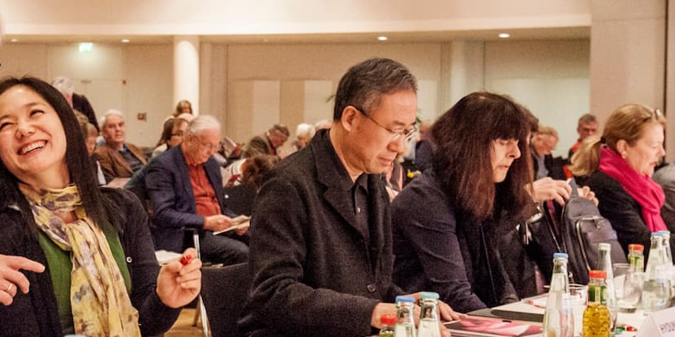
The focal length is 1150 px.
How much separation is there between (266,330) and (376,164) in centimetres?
50

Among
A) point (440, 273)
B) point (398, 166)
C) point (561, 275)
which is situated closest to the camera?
point (561, 275)

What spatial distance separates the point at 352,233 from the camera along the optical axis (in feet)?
9.56

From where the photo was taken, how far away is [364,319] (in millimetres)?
2570

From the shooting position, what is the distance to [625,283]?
3.28 m

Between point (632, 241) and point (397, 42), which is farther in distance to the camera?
point (397, 42)

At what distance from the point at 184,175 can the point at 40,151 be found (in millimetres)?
4573

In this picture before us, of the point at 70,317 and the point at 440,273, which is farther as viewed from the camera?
the point at 440,273

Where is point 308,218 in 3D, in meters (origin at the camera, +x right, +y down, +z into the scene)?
(-0.07, 0.12, 2.82)

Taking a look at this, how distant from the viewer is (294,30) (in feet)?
44.9

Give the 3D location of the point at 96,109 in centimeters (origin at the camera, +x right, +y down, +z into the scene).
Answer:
(-330, -80, 1574)

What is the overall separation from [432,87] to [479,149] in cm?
1132

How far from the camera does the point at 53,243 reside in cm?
256

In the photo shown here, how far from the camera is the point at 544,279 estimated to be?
401 centimetres

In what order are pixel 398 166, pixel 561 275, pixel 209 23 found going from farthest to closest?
pixel 209 23 → pixel 398 166 → pixel 561 275

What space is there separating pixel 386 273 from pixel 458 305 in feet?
1.27

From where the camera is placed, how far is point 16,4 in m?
14.1

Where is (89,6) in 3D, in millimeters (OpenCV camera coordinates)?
(-3010, -1960, 14049)

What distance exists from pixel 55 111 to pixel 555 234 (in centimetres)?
200

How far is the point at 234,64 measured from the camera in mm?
15427

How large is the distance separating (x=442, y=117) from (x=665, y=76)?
28.5 ft

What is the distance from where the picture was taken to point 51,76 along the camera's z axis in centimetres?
1568

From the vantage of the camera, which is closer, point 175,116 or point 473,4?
point 175,116
